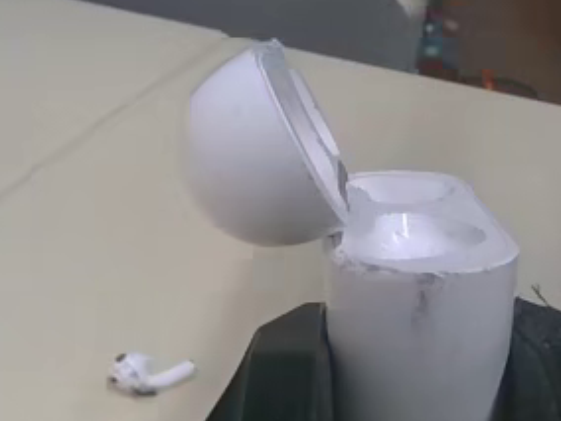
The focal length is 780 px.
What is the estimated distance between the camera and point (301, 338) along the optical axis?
0.266 feet

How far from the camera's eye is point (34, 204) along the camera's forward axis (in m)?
0.381

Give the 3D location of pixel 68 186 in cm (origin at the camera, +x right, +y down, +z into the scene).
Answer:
(-10.5, -1.2, 39.9)

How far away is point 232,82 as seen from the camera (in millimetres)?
77

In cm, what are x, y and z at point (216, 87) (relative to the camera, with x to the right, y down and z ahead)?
(-0.6, -1.2, 7.7)

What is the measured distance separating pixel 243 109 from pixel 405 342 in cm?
2.7

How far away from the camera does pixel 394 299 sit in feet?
0.239

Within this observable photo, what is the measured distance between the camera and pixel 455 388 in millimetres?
75

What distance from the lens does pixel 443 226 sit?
0.078 m

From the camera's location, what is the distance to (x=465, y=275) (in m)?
0.071

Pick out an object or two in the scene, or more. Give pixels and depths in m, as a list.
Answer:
- white earbud case [411,344]: 0.074 m

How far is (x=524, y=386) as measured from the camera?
75mm
